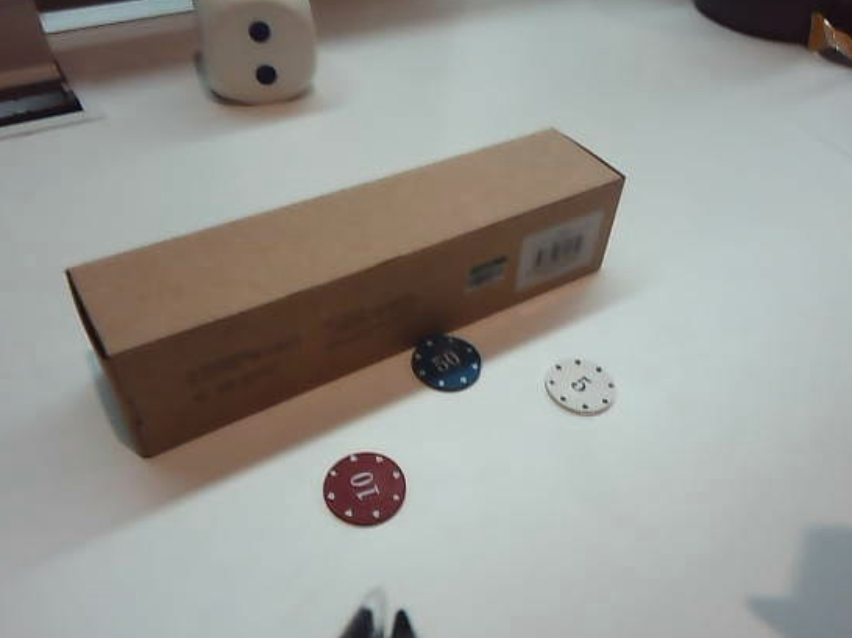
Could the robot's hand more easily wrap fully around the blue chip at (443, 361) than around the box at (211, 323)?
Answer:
Yes.
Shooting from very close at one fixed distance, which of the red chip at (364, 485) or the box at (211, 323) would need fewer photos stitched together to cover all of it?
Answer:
The red chip.
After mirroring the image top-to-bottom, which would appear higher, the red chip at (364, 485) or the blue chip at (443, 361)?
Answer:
The red chip.
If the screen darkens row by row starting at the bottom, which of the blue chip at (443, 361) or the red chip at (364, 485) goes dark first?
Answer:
The red chip.
